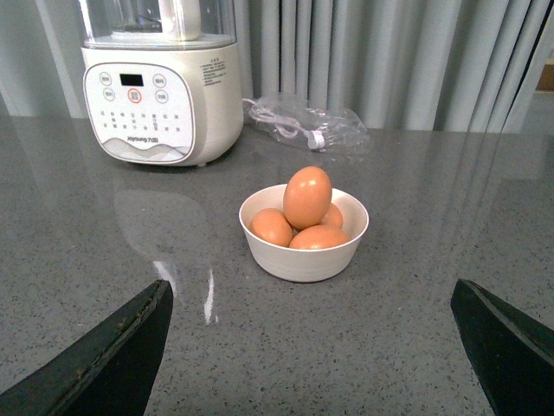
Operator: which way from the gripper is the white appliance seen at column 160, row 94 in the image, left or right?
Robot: left
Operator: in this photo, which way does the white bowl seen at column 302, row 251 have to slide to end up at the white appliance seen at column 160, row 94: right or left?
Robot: left
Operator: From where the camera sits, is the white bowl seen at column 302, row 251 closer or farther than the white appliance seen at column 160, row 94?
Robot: closer
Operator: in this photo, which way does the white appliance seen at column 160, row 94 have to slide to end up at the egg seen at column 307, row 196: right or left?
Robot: right
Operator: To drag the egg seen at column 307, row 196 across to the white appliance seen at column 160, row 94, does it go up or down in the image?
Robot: up
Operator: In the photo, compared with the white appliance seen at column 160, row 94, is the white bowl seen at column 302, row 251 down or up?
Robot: down
